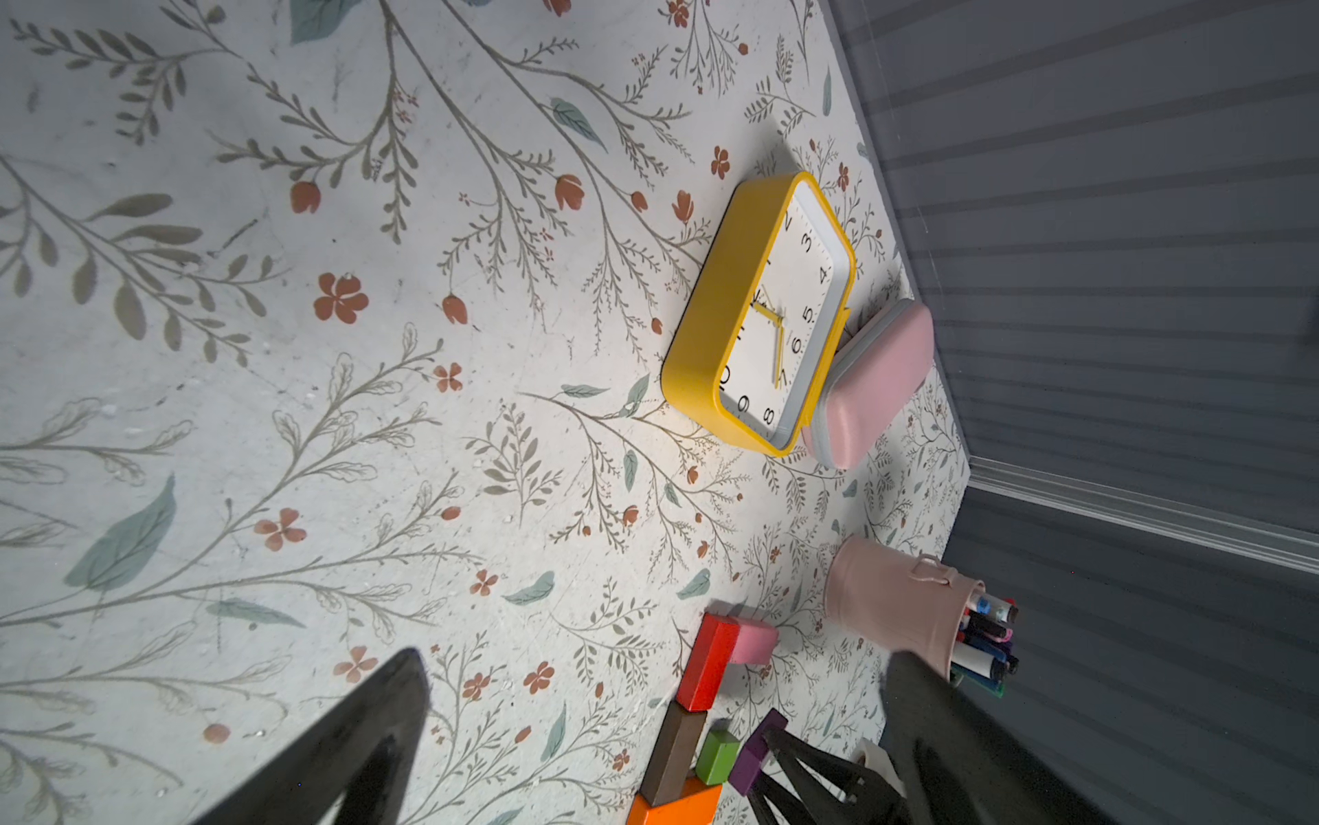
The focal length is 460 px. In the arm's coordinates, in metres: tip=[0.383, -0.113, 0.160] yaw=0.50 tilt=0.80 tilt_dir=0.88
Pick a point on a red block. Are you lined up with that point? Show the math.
Red block: pixel (716, 637)
Where the gripper would land if it went straight down: (429, 492)
Gap right in the picture ~ 0.171 m
Gap up in the picture ~ -0.141 m
Picture right, in the arm's axes = (cos(yaw), sin(yaw)) = (cos(0.50), sin(0.50)) = (0.878, 0.479)
Picture up, in the arm's axes = (-sin(yaw), cos(yaw)) = (-0.479, 0.878)
Move = gap right * picture right + gap up * picture up = 0.171 * (0.878, 0.479) + (-0.141) * (-0.479, 0.878) = (0.218, -0.042) m
Target = tip + move = (0.383, -0.113) + (0.218, -0.042) = (0.601, -0.155) m
Length of the move = sqrt(0.218**2 + (-0.042)**2) = 0.222 m
Lined up (within 0.02 m)? 0.222 >= 0.02, so no
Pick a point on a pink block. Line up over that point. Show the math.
Pink block: pixel (758, 637)
Where the gripper would land if it went straight down: (429, 492)
Gap right in the picture ~ 0.219 m
Gap up in the picture ~ -0.164 m
Picture right, in the arm's axes = (cos(yaw), sin(yaw)) = (cos(0.50), sin(0.50)) = (0.878, 0.479)
Picture up, in the arm's axes = (-sin(yaw), cos(yaw)) = (-0.479, 0.878)
Move = gap right * picture right + gap up * picture up = 0.219 * (0.878, 0.479) + (-0.164) * (-0.479, 0.878) = (0.271, -0.039) m
Target = tip + move = (0.383, -0.113) + (0.271, -0.039) = (0.654, -0.152) m
Length of the move = sqrt(0.271**2 + (-0.039)**2) = 0.274 m
Lined up already (within 0.02 m)? 0.274 >= 0.02, so no
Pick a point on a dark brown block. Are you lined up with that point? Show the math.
Dark brown block: pixel (680, 731)
Where the gripper would land if it went straight down: (429, 492)
Gap right in the picture ~ 0.138 m
Gap up in the picture ~ -0.194 m
Picture right, in the arm's axes = (cos(yaw), sin(yaw)) = (cos(0.50), sin(0.50)) = (0.878, 0.479)
Picture up, in the arm's axes = (-sin(yaw), cos(yaw)) = (-0.479, 0.878)
Move = gap right * picture right + gap up * picture up = 0.138 * (0.878, 0.479) + (-0.194) * (-0.479, 0.878) = (0.214, -0.104) m
Target = tip + move = (0.383, -0.113) + (0.214, -0.104) = (0.597, -0.217) m
Length of the move = sqrt(0.214**2 + (-0.104)**2) = 0.238 m
Lined up (within 0.02 m)? 0.238 >= 0.02, so no
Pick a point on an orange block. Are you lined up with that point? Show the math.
Orange block: pixel (693, 797)
Where the gripper would land if it went straight down: (429, 492)
Gap right in the picture ~ 0.152 m
Gap up in the picture ~ -0.256 m
Picture right, in the arm's axes = (cos(yaw), sin(yaw)) = (cos(0.50), sin(0.50)) = (0.878, 0.479)
Picture up, in the arm's axes = (-sin(yaw), cos(yaw)) = (-0.479, 0.878)
Move = gap right * picture right + gap up * picture up = 0.152 * (0.878, 0.479) + (-0.256) * (-0.479, 0.878) = (0.256, -0.152) m
Target = tip + move = (0.383, -0.113) + (0.256, -0.152) = (0.639, -0.265) m
Length of the move = sqrt(0.256**2 + (-0.152)**2) = 0.298 m
Lined up (within 0.02 m)? 0.298 >= 0.02, so no
